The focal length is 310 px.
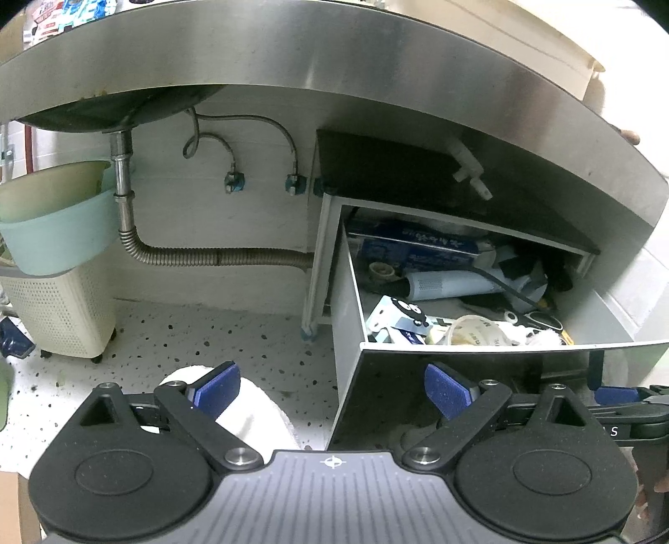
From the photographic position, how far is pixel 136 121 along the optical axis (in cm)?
35.1

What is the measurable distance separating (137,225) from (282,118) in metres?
0.51

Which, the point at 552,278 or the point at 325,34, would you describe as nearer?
the point at 325,34

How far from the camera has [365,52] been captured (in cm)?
16.9

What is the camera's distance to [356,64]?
0.17m

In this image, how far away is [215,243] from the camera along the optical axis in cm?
82.7

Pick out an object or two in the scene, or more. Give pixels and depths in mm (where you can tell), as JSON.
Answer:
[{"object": "steel counter", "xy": [334, 55], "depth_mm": 170}, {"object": "pale green tub", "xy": [54, 234]}, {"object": "drawer", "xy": [480, 352]}, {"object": "drain pipe", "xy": [208, 255], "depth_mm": 602}, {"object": "speckled floor", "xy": [218, 334], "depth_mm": 893}, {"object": "cream basket", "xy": [54, 309]}]

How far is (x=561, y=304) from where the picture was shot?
0.42 meters

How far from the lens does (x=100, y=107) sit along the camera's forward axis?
0.29m

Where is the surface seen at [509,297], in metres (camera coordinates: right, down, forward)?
(0.273, 0.012, 0.429)

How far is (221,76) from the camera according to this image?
173mm

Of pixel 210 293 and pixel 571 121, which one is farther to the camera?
pixel 210 293

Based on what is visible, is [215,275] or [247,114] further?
[215,275]

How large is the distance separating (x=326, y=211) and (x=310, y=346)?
25.55 inches

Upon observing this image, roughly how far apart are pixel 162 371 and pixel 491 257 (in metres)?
0.83

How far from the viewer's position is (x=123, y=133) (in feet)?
1.18

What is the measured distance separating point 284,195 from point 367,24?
0.63 metres

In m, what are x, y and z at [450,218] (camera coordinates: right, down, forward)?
(0.134, -0.083, 0.335)
